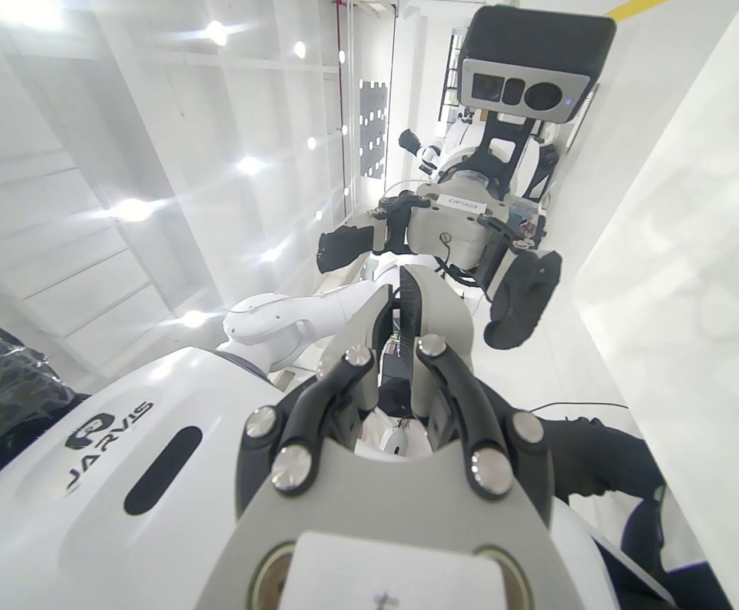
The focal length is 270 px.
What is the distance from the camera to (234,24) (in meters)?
3.38

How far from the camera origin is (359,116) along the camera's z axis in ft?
18.30

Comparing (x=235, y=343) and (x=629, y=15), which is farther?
(x=629, y=15)

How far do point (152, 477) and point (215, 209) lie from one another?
169.01 inches

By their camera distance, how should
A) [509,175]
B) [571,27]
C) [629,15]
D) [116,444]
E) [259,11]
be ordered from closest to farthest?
[571,27] → [509,175] → [116,444] → [629,15] → [259,11]

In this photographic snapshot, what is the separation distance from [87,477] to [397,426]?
2.722ft

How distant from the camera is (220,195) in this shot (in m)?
3.82

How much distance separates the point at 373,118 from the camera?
5.54 m

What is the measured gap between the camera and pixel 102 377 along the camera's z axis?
11.370 feet

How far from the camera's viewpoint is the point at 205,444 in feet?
0.98

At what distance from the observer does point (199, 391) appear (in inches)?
12.95

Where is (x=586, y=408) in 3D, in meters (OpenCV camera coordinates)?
(1.130, 0.530, 1.307)

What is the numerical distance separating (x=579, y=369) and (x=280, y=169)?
4.93m

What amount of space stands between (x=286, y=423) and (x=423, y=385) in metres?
0.04

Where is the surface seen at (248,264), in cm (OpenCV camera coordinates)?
(-194.4, -69.9, 444.1)

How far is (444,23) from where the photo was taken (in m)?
4.30

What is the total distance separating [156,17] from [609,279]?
186.42 inches

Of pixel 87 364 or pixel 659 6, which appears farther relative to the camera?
pixel 87 364

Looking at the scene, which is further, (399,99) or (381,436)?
(399,99)

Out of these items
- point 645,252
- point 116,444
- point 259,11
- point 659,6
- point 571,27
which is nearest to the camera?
point 571,27

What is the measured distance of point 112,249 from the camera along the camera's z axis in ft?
11.06

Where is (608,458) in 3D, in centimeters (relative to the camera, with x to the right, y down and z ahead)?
(57.1, 36.1, 60.5)

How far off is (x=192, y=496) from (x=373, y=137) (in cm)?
679.1
